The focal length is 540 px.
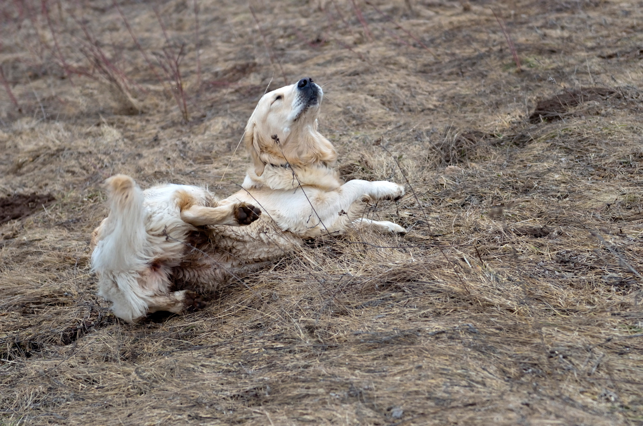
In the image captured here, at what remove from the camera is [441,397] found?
229cm

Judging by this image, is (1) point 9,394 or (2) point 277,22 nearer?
(1) point 9,394

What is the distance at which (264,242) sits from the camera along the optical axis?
153 inches

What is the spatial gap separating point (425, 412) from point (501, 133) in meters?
3.85

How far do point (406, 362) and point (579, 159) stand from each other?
9.71 ft

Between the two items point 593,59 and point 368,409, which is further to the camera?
point 593,59

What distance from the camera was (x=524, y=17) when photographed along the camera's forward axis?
875cm

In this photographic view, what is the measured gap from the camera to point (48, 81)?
35.1 feet

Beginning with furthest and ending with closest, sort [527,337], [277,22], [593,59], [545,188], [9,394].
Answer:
[277,22] > [593,59] > [545,188] > [9,394] > [527,337]

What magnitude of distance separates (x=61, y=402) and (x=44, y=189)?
4230 mm

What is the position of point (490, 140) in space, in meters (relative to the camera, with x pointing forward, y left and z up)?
(5.31, -1.66, 0.71)

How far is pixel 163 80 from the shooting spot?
9.76 m

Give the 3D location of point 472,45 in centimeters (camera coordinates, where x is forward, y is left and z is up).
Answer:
(809, -226, 251)

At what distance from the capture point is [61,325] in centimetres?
377

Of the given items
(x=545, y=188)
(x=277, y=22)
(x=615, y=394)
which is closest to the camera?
(x=615, y=394)

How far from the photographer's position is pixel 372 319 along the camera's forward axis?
2.97 metres

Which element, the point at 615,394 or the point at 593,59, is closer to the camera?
the point at 615,394

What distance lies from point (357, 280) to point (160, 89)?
23.9ft

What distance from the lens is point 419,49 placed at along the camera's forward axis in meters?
8.58

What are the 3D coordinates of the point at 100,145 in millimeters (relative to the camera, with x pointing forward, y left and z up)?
(7574, 3102, 954)

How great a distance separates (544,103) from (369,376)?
4288mm

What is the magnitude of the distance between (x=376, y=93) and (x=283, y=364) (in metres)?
5.17

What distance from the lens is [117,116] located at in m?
8.71
